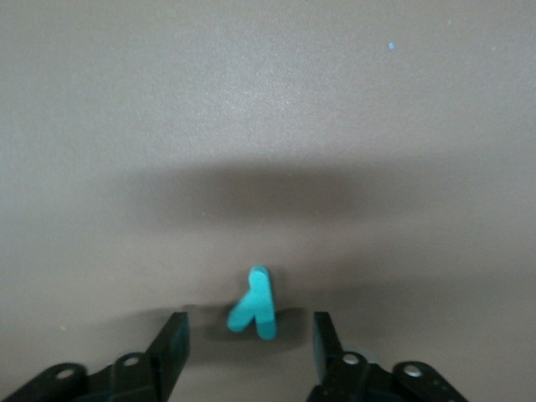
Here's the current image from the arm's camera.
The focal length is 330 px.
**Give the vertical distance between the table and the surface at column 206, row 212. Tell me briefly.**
It's 0.0 cm up.

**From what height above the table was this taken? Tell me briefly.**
It's 14.8 cm up.

